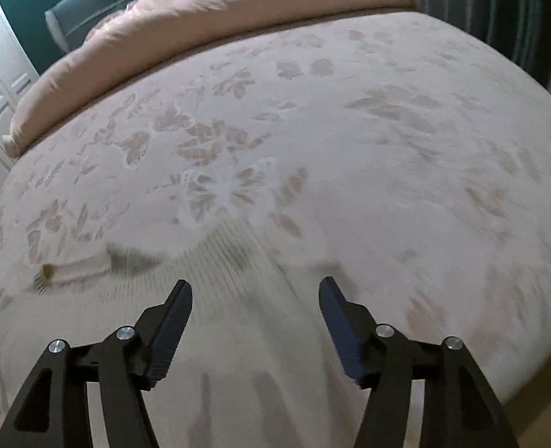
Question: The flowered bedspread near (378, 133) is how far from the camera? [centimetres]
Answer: 28 cm

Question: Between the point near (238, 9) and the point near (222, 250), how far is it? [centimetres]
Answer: 70 cm

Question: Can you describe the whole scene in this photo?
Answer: Two black gripper fingers reach in from the bottom of the view, above a bed with a pale, patterned cover. A plain light-coloured cloth lies in front of them, and a thick pinkish roll of fabric runs along the far edge of the bed.

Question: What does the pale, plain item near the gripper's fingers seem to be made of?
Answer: Soft fabric

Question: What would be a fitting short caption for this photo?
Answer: Gripper over a bed

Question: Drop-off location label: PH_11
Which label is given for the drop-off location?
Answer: The drop-off location is labelled PH_11.

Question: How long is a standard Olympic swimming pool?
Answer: 50 metres

